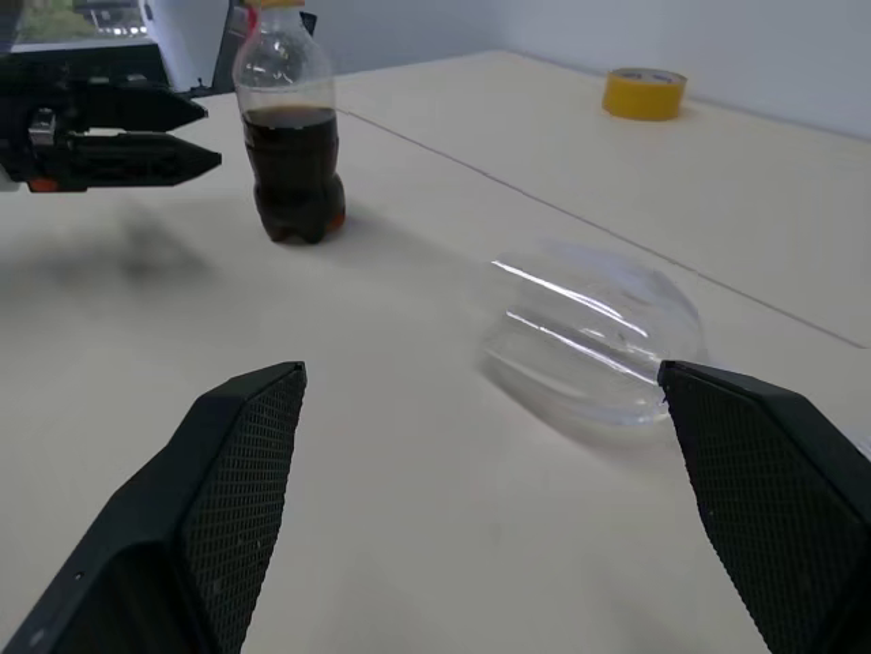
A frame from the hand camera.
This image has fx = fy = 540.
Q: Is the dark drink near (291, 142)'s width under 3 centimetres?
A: nope
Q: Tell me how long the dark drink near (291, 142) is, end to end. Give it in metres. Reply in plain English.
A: Measured end to end, the dark drink near (291, 142) is approximately 0.083 metres.
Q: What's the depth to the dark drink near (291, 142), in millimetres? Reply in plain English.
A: The distance from the camera to the dark drink near (291, 142) is 315 millimetres.
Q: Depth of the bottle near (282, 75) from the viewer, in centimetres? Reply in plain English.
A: The bottle near (282, 75) sits 29.8 centimetres from the camera.
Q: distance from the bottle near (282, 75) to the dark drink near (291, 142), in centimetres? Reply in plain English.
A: A string stretched from the bottle near (282, 75) to the dark drink near (291, 142) would measure 3.6 centimetres.
